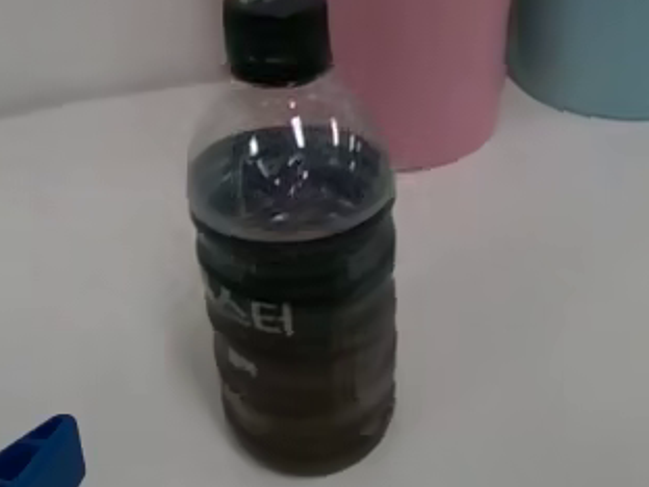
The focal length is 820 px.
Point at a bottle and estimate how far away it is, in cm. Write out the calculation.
Pixel: (292, 209)
Endpoints: (194, 224), (392, 224)
Size in the image = 392 - 194 = 198 px
Actual size: about 6.3 cm
Depth = focal length * actual size / size in the image = 820 * 6.3 / 198 = 26.1 cm
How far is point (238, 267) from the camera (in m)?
0.256
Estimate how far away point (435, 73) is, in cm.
45.3
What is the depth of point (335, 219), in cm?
25.0
